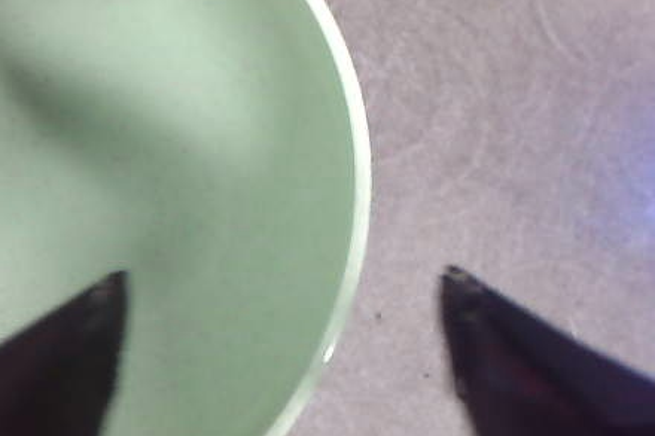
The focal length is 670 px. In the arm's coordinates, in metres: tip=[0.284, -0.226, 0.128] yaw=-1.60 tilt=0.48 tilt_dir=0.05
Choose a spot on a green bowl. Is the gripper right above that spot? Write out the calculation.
Green bowl: pixel (82, 109)
Spot straight below the gripper: (291, 278)
Gap right in the picture ≈ -0.070 m
Gap up in the picture ≈ 0.053 m
Picture right, in the arm's axes = (cos(yaw), sin(yaw)) = (cos(-1.60), sin(-1.60)) = (-0.029, -1.000)
Picture up, in the arm's axes = (-sin(yaw), cos(yaw)) = (1.000, -0.029)
Move = gap right × picture right + gap up × picture up = -0.070 × (-0.029, -1.000) + 0.053 × (1.000, -0.029) = (0.055, 0.068) m
Target = tip + move = (0.284, -0.226) + (0.055, 0.068) = (0.339, -0.158) m
Length of the move = √(0.055² + 0.068²) = 0.087 m
Lined up (within 0.02 m)? 0.087 ≥ 0.02, so no
